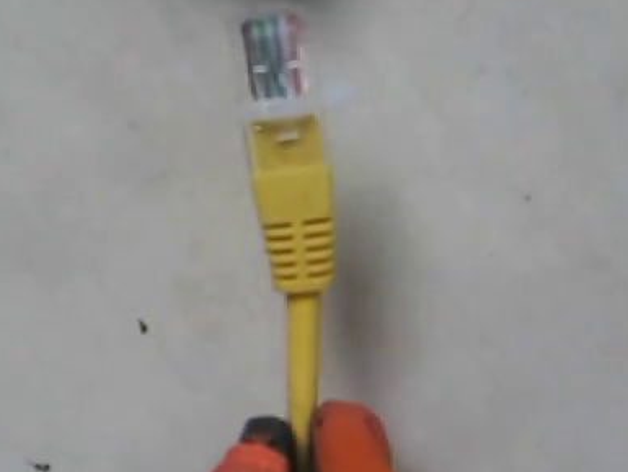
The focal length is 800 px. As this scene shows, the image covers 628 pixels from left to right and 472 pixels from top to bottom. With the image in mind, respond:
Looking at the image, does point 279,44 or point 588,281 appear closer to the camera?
point 279,44

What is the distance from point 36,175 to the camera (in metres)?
0.141

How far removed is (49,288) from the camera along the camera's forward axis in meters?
0.144

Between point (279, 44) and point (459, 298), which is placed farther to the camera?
point (459, 298)

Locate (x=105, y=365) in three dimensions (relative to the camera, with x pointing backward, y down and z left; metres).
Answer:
(-0.146, 0.024, 0.038)

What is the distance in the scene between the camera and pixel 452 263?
0.146m

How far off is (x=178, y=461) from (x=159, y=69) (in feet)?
0.235

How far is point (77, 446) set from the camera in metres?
0.148

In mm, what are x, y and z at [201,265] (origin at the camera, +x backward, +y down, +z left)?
(-145, 5, 20)

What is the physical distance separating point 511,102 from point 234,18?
0.165ft

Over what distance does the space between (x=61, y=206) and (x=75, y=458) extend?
47 millimetres

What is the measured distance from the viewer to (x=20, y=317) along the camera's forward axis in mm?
144

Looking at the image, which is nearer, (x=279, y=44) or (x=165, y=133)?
(x=279, y=44)

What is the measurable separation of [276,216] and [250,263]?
0.035 m

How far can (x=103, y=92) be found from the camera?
0.140 m

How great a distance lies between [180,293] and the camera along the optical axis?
0.145 meters

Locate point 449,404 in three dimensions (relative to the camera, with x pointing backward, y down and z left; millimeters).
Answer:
(-150, 31, -25)

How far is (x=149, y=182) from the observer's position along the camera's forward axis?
142mm

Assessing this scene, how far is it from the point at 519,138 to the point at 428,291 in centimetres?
3.2

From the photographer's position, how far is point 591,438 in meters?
0.151
